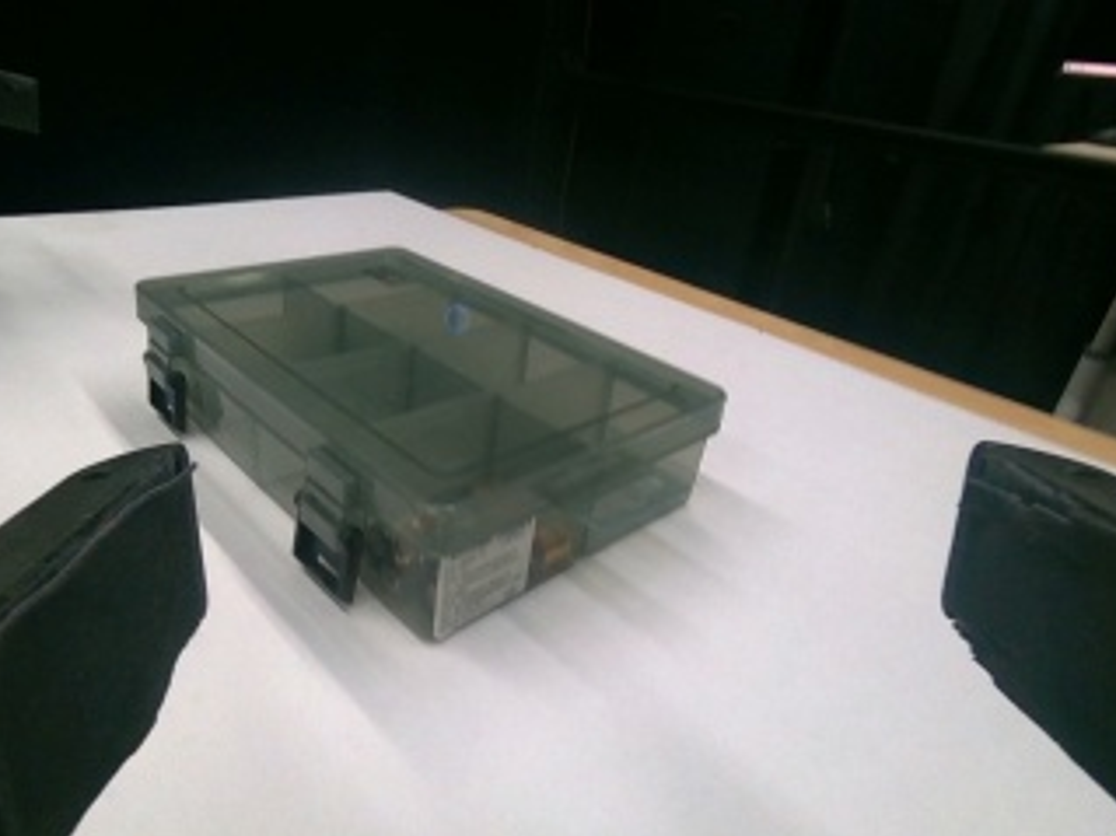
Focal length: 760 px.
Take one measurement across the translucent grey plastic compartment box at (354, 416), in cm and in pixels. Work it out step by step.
Physical size ≈ 19.4 cm
Edge pixels: (143, 324), (624, 535)
Size in pixels = sqrt((624 - 143)^2 + (535 - 324)^2) = 525 px
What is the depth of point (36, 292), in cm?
40.6
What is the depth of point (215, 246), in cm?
51.0
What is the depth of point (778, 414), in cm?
36.6
